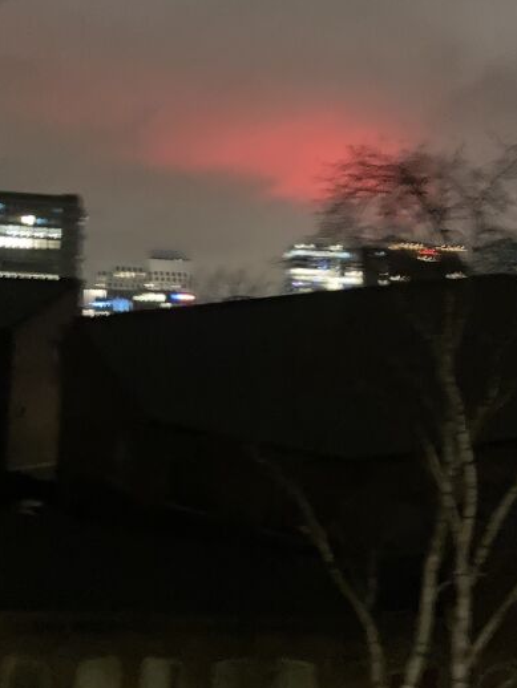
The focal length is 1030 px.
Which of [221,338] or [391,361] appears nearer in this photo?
[391,361]

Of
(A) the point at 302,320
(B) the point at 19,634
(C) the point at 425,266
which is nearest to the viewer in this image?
(C) the point at 425,266

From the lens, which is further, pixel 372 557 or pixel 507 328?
pixel 507 328

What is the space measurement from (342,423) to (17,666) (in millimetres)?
6806

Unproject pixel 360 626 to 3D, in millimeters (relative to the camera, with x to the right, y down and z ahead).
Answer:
(1461, 4027, 14706)

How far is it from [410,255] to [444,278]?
27.4 inches

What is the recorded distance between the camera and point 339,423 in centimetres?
1817

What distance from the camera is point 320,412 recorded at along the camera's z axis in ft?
60.9

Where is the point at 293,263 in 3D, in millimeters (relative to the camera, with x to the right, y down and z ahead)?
(505, -1172, 14989)

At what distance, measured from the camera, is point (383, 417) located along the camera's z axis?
18.0 m

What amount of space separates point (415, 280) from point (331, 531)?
6.01 meters

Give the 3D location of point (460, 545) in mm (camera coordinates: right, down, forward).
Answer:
(1814, 1807, 9247)

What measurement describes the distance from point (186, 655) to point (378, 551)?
3286 mm

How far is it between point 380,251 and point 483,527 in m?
6.55

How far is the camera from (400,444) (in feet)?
56.7

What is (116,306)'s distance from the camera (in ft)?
199

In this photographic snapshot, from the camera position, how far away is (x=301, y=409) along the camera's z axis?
1879cm

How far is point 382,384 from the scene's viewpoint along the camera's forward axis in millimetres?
18253

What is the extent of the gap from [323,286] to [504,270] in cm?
749

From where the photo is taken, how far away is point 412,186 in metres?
10.9

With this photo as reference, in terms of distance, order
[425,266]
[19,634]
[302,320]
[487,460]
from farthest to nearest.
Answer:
[302,320] → [487,460] → [19,634] → [425,266]

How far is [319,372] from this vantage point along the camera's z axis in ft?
63.9
